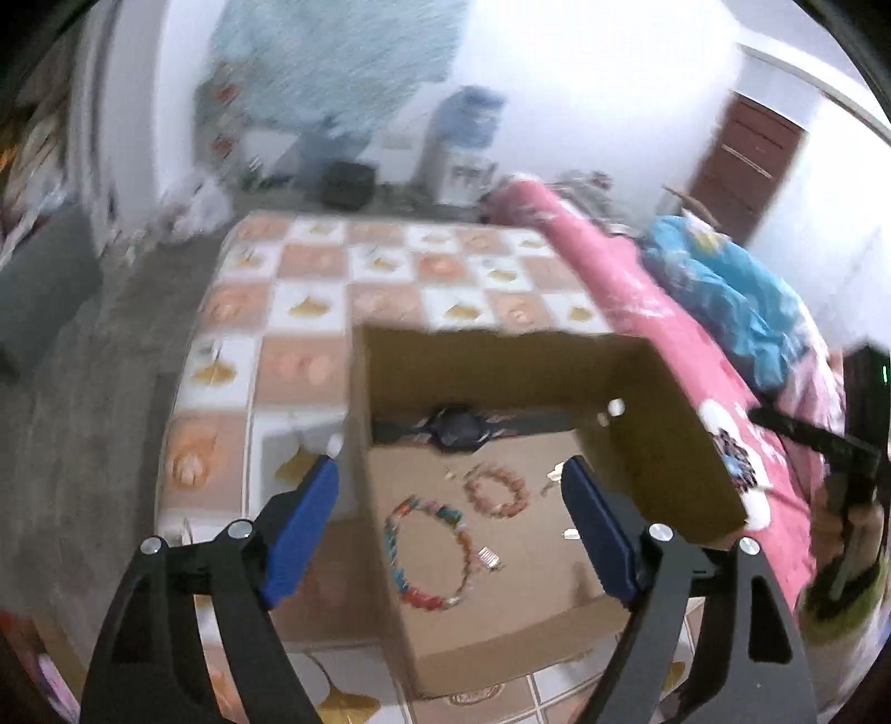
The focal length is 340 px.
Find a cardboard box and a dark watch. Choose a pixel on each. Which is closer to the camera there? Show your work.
Cardboard box: at (539, 612), depth: about 22.4 cm
Dark watch: at (453, 428), depth: about 30.5 cm
Comparison: 22.4 < 30.5
Closer: cardboard box
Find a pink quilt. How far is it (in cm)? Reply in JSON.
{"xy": [623, 290], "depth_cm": 56.5}
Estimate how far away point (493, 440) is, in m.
0.323
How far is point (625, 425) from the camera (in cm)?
35.2
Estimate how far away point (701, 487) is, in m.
0.247
